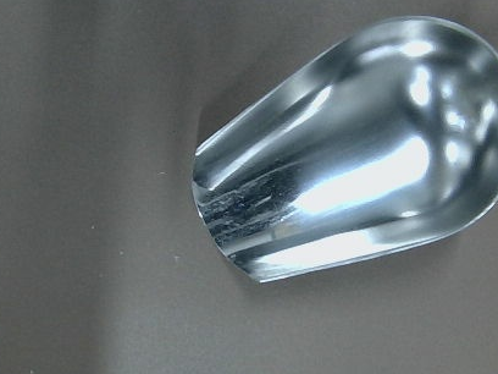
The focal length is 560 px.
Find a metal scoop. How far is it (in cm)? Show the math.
Pixel: (386, 146)
Edge pixels: (366, 29), (473, 220)
Size in the image = √((473 − 366)² + (220 − 29)²) = 219 px
Physical size ≈ 9.5 cm
Depth = focal length × physical size ÷ size in the image = 560 × 9.5 ÷ 219 = 24.3 cm
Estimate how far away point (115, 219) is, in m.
0.277
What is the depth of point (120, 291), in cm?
28.0
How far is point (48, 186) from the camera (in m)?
0.273
